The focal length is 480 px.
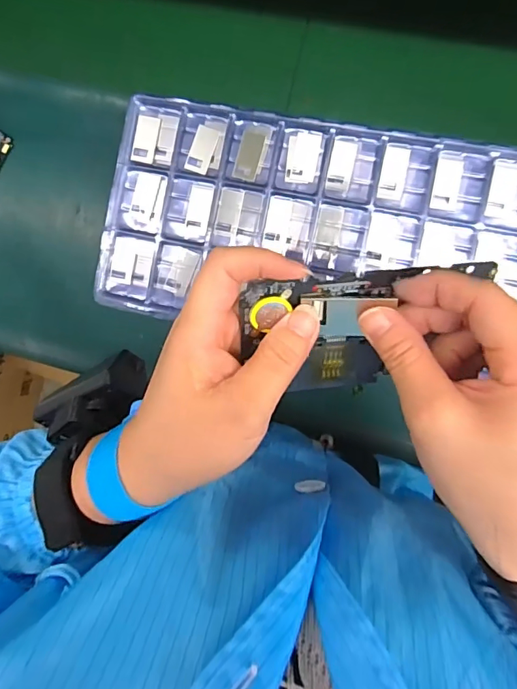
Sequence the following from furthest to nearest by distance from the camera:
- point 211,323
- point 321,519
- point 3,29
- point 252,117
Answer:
point 3,29
point 252,117
point 321,519
point 211,323

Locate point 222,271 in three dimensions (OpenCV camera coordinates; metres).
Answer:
(-0.016, -0.033, 0.207)

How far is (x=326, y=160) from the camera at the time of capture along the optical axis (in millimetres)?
417

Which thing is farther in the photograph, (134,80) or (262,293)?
(134,80)

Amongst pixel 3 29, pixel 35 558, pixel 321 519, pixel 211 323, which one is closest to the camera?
pixel 211 323

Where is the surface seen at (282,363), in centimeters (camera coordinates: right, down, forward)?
(1.0, 0.7, 21.9)

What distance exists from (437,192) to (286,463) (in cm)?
26.2

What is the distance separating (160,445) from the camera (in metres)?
0.223

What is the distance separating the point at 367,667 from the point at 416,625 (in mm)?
36

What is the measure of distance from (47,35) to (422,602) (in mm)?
690

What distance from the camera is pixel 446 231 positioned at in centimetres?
42.0

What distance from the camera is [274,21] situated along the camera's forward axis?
1.913 ft

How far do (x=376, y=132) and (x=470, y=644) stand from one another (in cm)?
35.9

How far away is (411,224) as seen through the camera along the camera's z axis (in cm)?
41.8

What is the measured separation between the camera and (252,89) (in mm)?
573

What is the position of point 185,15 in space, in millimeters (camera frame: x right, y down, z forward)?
(-100, -445, 585)

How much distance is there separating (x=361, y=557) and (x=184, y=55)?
60.1cm

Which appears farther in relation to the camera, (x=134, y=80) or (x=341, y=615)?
(x=134, y=80)

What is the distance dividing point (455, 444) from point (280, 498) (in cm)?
13.0

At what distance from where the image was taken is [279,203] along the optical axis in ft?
1.407

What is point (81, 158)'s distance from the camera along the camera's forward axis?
56.7 centimetres

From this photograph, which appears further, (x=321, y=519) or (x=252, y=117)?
(x=252, y=117)

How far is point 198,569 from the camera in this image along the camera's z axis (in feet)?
0.750
